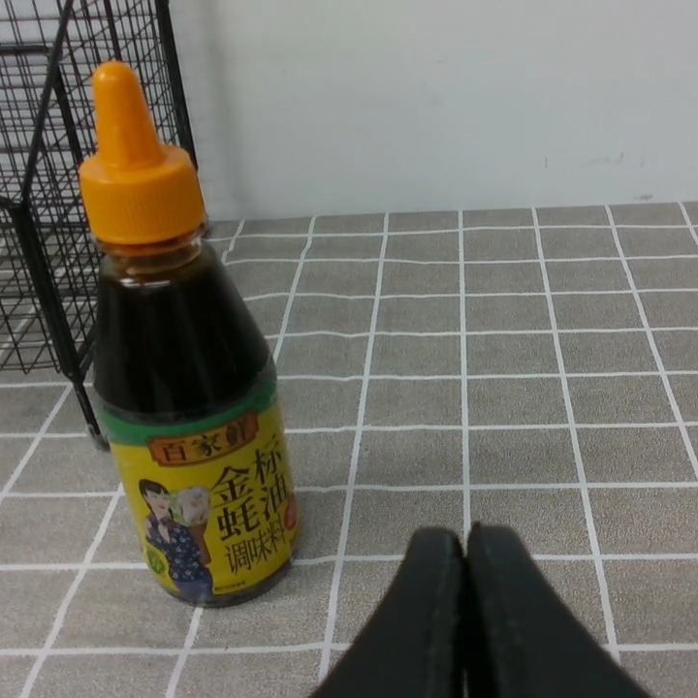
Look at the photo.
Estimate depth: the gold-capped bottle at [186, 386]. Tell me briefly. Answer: Looks like 268 millimeters.
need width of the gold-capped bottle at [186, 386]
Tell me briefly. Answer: Best guess: 47 millimeters.
